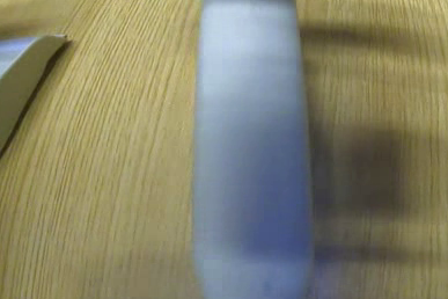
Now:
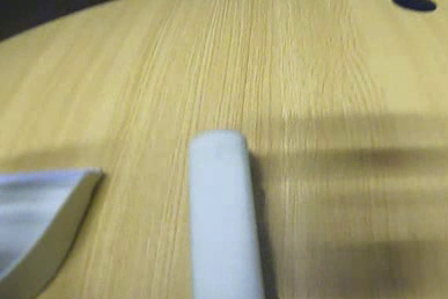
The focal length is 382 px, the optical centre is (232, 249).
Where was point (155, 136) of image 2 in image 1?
[146, 1]
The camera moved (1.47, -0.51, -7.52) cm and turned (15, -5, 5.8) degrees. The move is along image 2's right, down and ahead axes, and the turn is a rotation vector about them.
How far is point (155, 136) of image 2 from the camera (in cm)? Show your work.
In image 1: (146, 1)
Lens distortion: too large to triangulate
Depth by eye ≈ 29.6 cm
